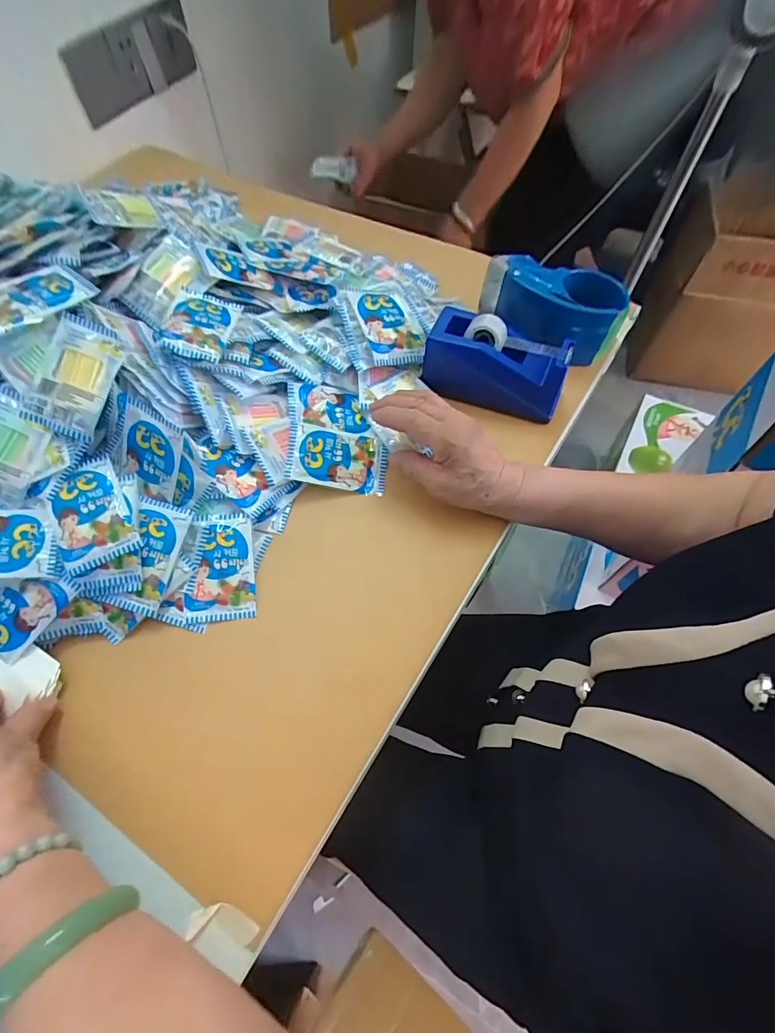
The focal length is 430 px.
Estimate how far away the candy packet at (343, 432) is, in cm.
46.3
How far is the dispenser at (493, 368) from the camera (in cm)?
47.6
